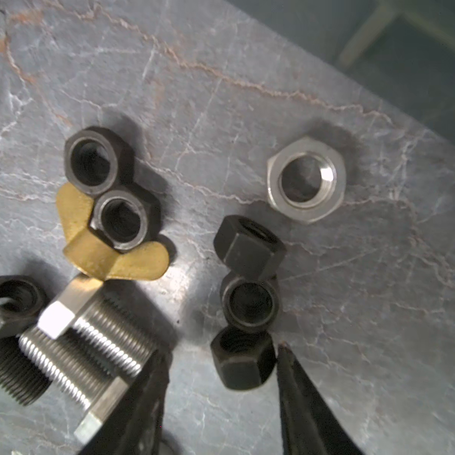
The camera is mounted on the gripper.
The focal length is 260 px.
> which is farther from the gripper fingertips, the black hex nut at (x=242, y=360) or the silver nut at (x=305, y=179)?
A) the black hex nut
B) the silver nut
B
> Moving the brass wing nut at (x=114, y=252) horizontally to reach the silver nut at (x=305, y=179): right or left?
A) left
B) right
B
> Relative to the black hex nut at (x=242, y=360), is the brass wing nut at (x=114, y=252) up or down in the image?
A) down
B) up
B
